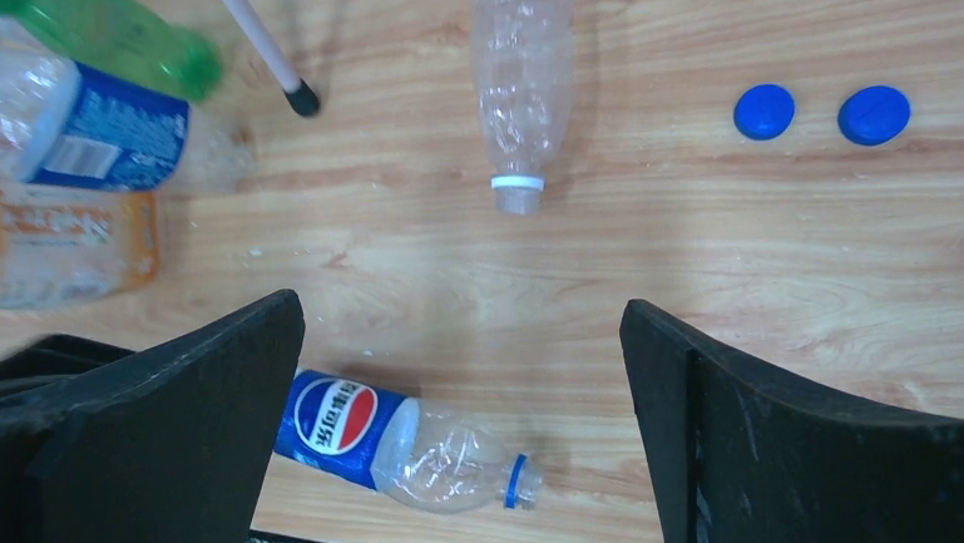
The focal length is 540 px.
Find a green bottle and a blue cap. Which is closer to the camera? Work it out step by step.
Green bottle: at (82, 16), depth ≈ 34.3 cm
Blue cap: at (875, 110), depth ≈ 27.8 cm
Compare the depths: 27.8 < 34.3
Closer: blue cap
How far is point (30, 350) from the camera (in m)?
0.22
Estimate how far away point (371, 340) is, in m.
0.38
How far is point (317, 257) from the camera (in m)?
0.40
